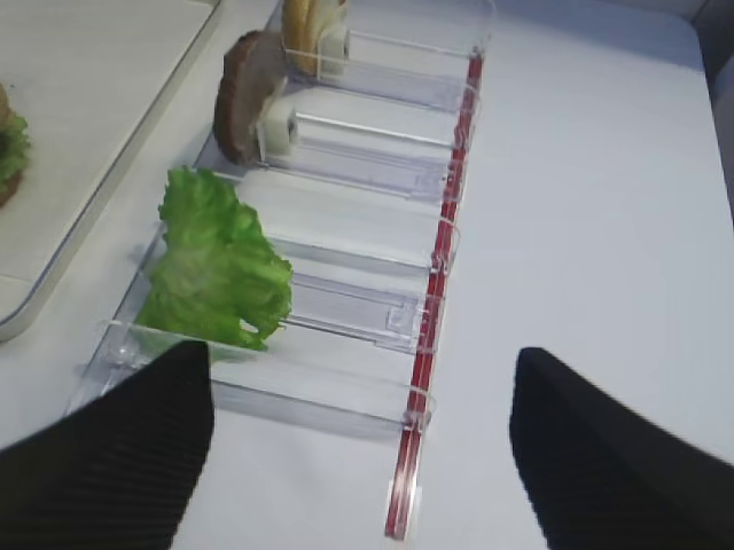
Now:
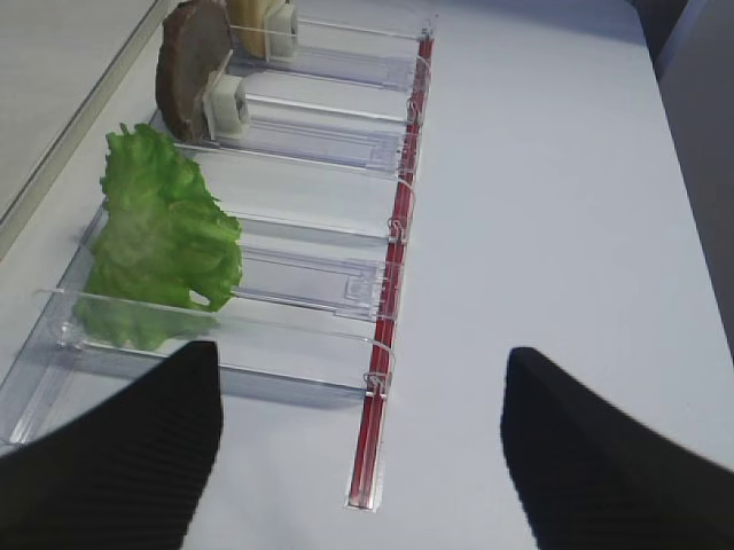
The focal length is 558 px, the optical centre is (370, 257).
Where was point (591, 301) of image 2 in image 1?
[629, 345]
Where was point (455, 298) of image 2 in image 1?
[494, 334]
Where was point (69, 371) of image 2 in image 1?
hidden
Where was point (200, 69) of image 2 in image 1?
[255, 98]
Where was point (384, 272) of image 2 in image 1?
[425, 304]
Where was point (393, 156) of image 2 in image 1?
[438, 184]
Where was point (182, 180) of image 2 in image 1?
[240, 224]
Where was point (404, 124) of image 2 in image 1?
[450, 148]
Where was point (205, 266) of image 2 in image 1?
[257, 300]
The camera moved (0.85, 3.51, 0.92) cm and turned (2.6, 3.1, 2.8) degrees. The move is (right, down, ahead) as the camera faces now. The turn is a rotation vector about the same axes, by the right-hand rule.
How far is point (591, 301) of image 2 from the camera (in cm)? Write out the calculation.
In image 1: (629, 345)
Lens distortion: small
With the camera's turn undone = (629, 345) rotated by (-2.6, -3.1, -2.8) degrees = (599, 357)
Parallax in y = 357 - 301 = 56 px
Pixels from centre = 357 - 257 = 100 px
Depth = (focal length · move down - pixels from centre · move ahead) / parallax = (558 · 3.51 - 100 · 0.92) / 56 = (1958.58 - 92) / 56 = 1866.58 / 56 = 33.3 cm
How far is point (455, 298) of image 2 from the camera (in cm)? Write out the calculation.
In image 1: (494, 334)
Lens distortion: small
With the camera's turn undone = (494, 334) rotated by (-2.6, -3.1, -2.8) degrees = (468, 354)
Parallax in y = 354 - 298 = 56 px
Pixels from centre = 354 - 257 = 97 px
Depth = (focal length · move down - pixels from centre · move ahead) / parallax = (558 · 3.51 - 97 · 0.92) / 56 = (1958.58 - 89.24) / 56 = 1869.34 / 56 = 33.4 cm
